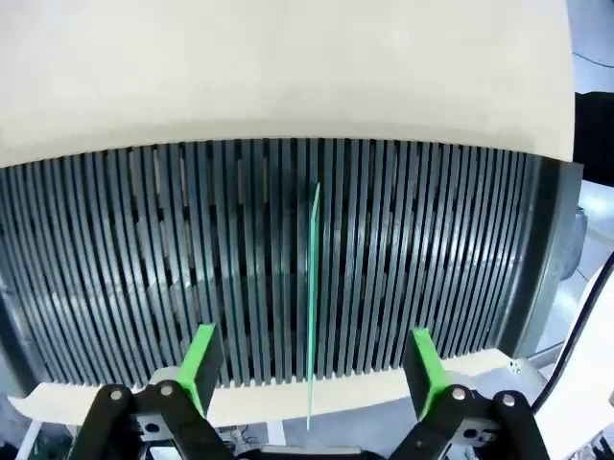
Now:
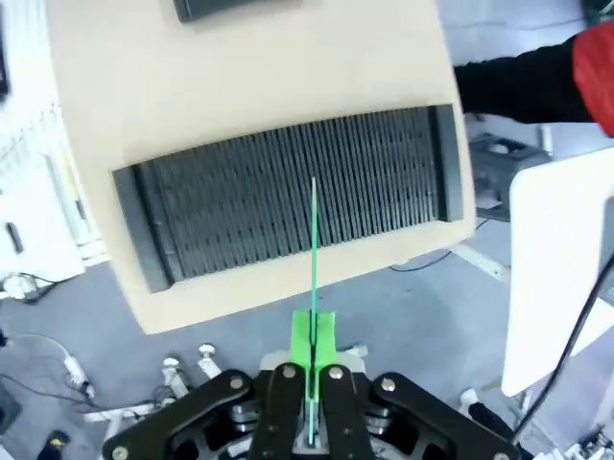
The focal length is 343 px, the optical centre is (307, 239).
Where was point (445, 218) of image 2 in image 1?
[511, 349]
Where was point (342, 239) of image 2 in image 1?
[336, 369]
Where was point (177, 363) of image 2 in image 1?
hidden
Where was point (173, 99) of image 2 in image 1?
[48, 49]
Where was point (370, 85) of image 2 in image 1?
[454, 86]
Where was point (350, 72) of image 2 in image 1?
[422, 48]
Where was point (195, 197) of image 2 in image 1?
[58, 260]
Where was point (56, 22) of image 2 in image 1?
out of view
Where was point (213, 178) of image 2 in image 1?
[90, 229]
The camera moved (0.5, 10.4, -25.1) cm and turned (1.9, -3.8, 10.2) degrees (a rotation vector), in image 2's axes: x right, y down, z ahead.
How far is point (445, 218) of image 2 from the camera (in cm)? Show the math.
Same point in image 1: (511, 349)
Lens distortion: too large to triangulate
Depth by eye: about 49.6 cm
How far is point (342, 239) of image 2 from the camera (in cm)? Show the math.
Same point in image 1: (336, 369)
Lens distortion: too large to triangulate
Depth by eye: about 50.0 cm
